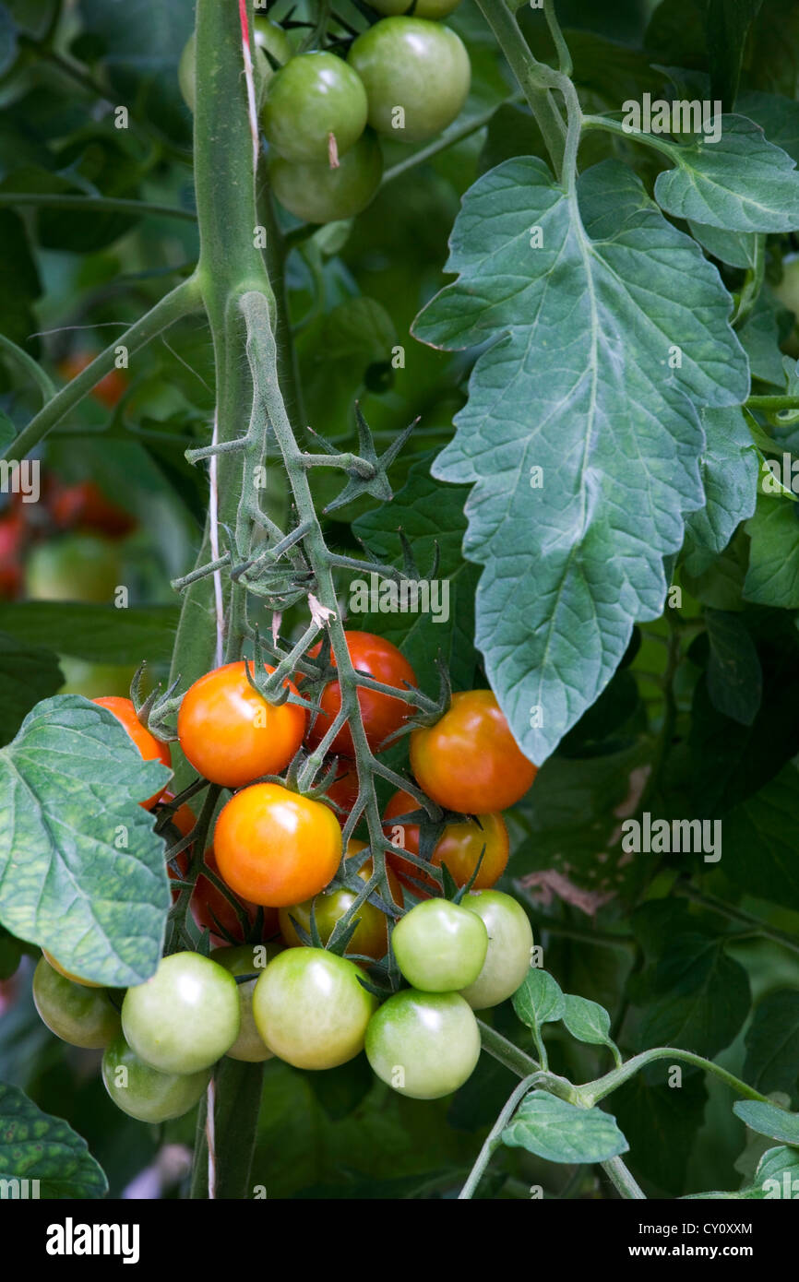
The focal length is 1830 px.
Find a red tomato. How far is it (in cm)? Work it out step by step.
Pixel: (236, 729)
Edges: (181, 703), (294, 753)
Apparent size = sqrt((294 - 181)^2 + (753 - 703)^2) = 124 px
Physical size ≈ 3.0 cm
Depth = focal length * physical size / apparent size = 1830 * 3.0 / 124 = 44.3 cm
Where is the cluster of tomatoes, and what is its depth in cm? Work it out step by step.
Pixel: (299, 900)
Edges: (130, 1111), (495, 700)
Apparent size = sqrt((495 - 130)^2 + (1111 - 700)^2) = 550 px
Physical size ≈ 13.6 cm
Depth = focal length * physical size / apparent size = 1830 * 13.6 / 550 = 45.3 cm
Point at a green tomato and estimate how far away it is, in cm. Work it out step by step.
Pixel: (312, 1008)
Edges: (277, 956), (347, 1061)
Apparent size = sqrt((347 - 277)^2 + (1061 - 956)^2) = 126 px
Physical size ≈ 3.0 cm
Depth = focal length * physical size / apparent size = 1830 * 3.0 / 126 = 43.6 cm
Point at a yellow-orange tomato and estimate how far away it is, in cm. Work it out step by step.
Pixel: (276, 845)
Edges: (217, 822), (338, 867)
Apparent size = sqrt((338 - 217)^2 + (867 - 822)^2) = 129 px
Physical size ≈ 3.1 cm
Depth = focal length * physical size / apparent size = 1830 * 3.1 / 129 = 44.0 cm
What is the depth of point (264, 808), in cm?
44.6
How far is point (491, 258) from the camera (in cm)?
47.2
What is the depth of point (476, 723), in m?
0.464
